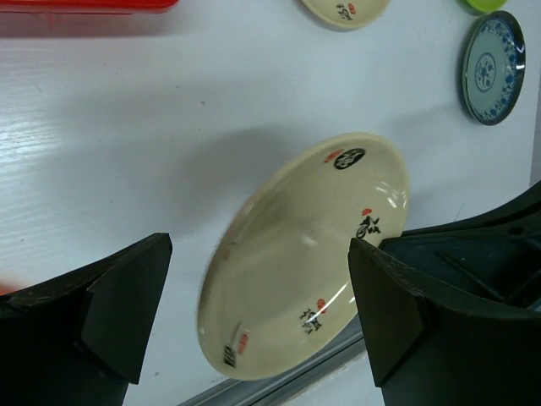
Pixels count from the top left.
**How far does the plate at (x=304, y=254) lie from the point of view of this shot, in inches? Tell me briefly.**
In this image, the depth of the plate at (x=304, y=254) is roughly 7.8 inches.

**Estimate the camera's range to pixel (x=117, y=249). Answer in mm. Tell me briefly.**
The z-distance from the camera to pixel (x=117, y=249) is 269 millimetres.

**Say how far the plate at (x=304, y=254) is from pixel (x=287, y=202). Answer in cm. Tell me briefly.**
The actual distance between the plate at (x=304, y=254) and pixel (x=287, y=202) is close to 4.5 centimetres.

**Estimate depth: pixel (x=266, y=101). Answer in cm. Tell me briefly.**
The range from the camera to pixel (x=266, y=101) is 31.2 centimetres.

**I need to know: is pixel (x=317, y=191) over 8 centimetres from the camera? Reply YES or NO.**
YES

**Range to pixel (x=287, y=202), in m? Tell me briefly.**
In camera coordinates, pixel (x=287, y=202) has a depth of 0.167 metres.

